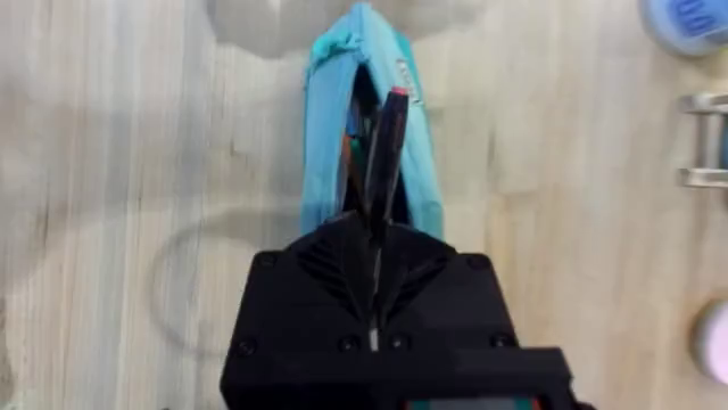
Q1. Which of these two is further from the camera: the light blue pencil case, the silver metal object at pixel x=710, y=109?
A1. silver metal object

